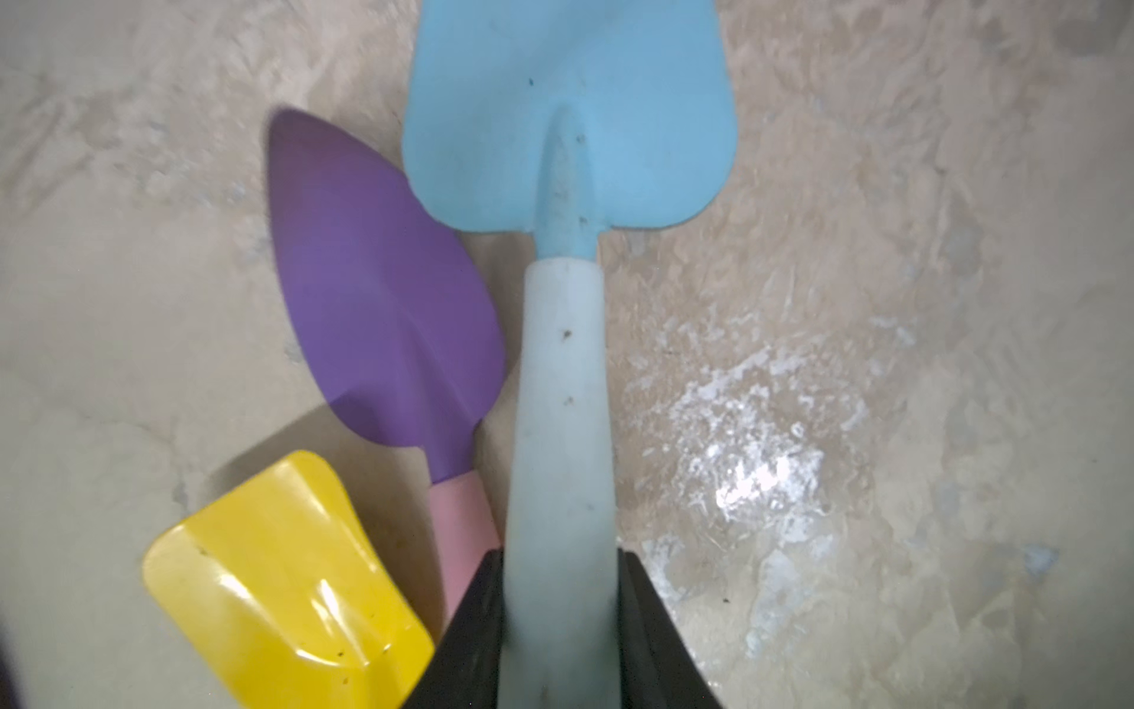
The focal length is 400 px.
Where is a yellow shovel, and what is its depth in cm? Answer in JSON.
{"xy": [282, 571], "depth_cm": 13.5}
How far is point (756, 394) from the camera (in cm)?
12.8
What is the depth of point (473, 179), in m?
0.110
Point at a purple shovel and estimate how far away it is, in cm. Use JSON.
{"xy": [380, 294], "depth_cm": 13.2}
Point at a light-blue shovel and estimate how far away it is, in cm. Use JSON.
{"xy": [570, 123], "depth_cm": 10.7}
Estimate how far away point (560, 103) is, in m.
0.107
